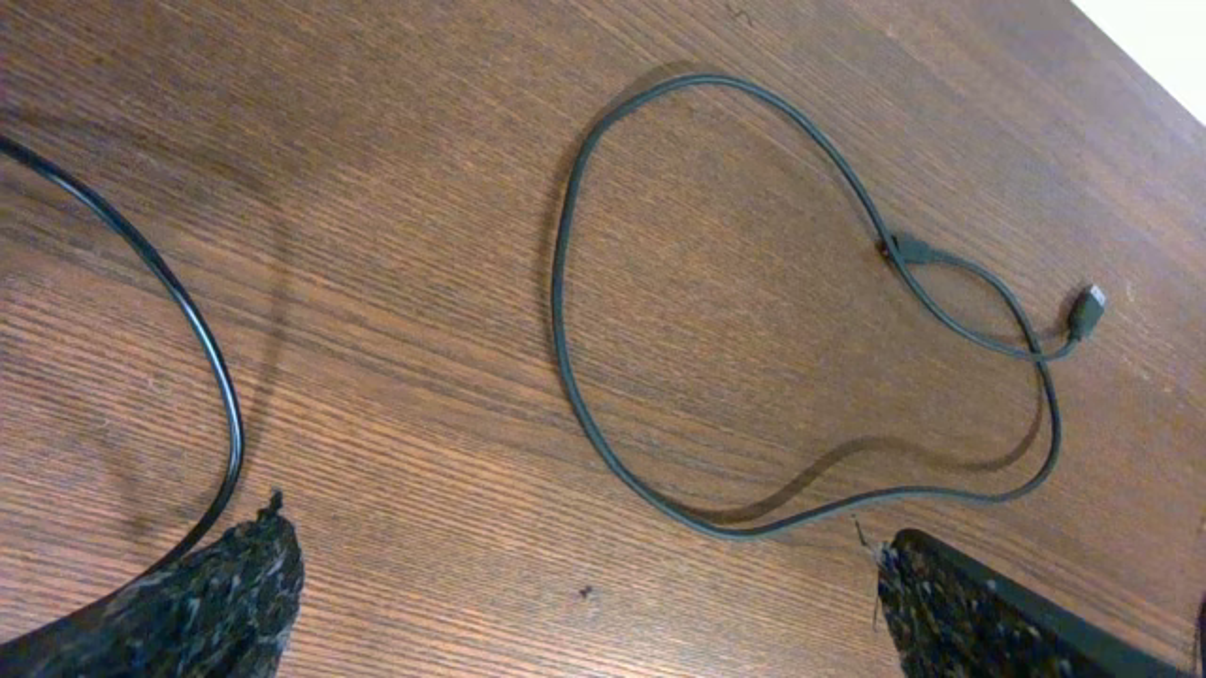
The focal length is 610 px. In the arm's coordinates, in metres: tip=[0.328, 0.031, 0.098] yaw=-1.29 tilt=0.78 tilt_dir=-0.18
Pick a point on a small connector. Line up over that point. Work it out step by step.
Small connector: pixel (1086, 313)
Spot straight below the gripper: (458, 516)
Gap right in the picture ≈ 0.364 m
Gap up in the picture ≈ 0.112 m
Picture right, in the arm's axes = (cos(yaw), sin(yaw)) = (cos(-1.29), sin(-1.29)) = (0.277, -0.961)
Picture up, in the arm's axes = (-sin(yaw), cos(yaw)) = (0.961, 0.277)
Move = gap right * picture right + gap up * picture up = 0.364 * (0.277, -0.961) + 0.112 * (0.961, 0.277) = (0.208, -0.319) m
New position = tip + move = (0.328, 0.031) + (0.208, -0.319) = (0.536, -0.288) m
Distance to move = sqrt(0.208^2 + (-0.319)^2) = 0.381 m
Lined up before the move (within 0.02 m)? 0.381 >= 0.02, so no
